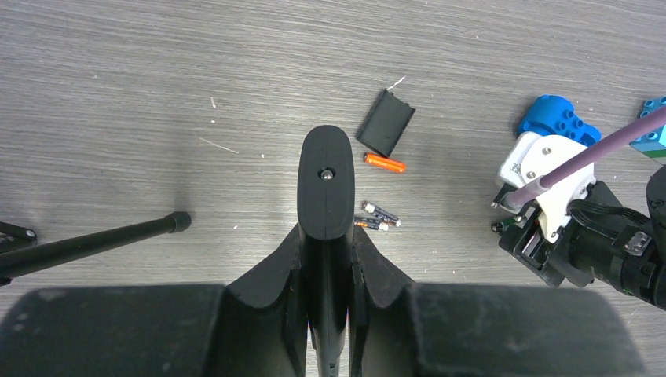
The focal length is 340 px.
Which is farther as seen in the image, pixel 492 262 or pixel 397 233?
pixel 492 262

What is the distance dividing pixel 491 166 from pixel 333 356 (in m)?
0.333

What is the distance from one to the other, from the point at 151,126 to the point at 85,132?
0.180 feet

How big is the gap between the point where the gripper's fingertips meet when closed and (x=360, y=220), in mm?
195

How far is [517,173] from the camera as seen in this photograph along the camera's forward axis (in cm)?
23.5

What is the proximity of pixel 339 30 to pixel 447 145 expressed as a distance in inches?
6.57

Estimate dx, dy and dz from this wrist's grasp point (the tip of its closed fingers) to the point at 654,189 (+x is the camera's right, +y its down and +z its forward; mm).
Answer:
(175, -18, 31)

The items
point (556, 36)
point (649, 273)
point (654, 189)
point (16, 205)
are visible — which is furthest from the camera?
point (556, 36)

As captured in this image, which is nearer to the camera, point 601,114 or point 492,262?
point 492,262

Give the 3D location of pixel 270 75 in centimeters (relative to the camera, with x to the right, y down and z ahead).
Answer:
(-6.1, -11.0, 33.0)

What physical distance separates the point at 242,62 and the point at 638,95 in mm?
491

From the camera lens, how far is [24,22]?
0.933 feet

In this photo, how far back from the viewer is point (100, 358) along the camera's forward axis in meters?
0.030

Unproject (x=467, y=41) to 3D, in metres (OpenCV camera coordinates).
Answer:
(0.150, -0.165, 0.376)

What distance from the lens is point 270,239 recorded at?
1.087ft

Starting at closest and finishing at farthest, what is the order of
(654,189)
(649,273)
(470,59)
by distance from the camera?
(654,189)
(649,273)
(470,59)

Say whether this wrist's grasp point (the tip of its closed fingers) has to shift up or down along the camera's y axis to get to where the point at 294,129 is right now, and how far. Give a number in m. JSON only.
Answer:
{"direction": "up", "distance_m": 0.078}

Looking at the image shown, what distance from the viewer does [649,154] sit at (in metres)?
0.428

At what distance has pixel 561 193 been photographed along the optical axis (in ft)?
0.815

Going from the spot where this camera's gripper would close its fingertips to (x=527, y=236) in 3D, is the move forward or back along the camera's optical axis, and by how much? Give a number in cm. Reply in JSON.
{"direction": "forward", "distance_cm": 12.3}

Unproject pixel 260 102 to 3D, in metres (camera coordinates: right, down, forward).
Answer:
(-0.070, -0.084, 0.328)

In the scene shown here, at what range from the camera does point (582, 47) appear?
411 mm

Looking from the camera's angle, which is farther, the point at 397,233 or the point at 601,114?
the point at 601,114

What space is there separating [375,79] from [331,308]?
29.9cm

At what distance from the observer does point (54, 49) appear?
0.949ft

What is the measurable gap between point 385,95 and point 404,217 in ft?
0.424

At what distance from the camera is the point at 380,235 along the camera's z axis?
0.356 meters
